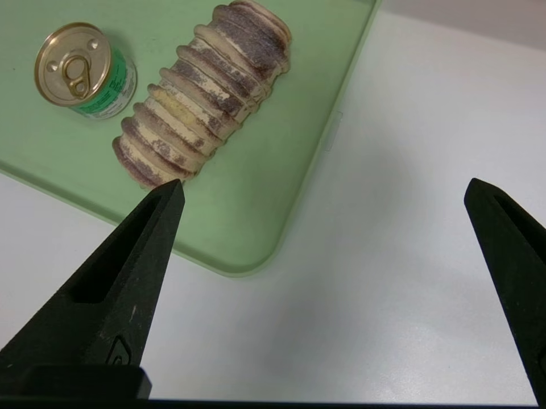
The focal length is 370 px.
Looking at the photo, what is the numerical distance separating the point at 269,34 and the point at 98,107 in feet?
0.471

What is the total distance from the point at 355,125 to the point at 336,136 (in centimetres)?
1.6

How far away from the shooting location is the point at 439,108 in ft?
0.831

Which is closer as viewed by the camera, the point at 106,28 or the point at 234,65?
the point at 234,65

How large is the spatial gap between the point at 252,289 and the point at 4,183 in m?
0.239

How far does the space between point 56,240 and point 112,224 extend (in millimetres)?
56

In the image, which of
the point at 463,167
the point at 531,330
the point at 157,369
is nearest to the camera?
the point at 531,330

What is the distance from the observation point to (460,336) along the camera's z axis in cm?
22.9

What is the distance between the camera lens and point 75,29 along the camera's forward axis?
28.7cm

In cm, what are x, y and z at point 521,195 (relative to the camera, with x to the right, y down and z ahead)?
(16.3, -0.6, 23.3)

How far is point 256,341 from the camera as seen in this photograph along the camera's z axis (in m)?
0.259

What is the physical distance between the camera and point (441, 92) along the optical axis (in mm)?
254

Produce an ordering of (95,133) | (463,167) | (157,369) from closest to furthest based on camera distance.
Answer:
(463,167) → (157,369) → (95,133)

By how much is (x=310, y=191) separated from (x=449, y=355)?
0.142m

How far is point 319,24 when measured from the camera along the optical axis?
0.281m

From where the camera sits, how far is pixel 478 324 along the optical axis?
228mm

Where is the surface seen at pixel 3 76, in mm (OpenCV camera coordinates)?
(-242, -115, 342)

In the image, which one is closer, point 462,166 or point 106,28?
point 462,166

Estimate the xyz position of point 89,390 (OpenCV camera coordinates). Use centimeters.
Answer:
(-2.6, 2.7, 5.3)

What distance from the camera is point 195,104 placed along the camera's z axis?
251 millimetres

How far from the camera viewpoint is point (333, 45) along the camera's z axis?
0.907 ft

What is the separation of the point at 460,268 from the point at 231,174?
0.172 metres
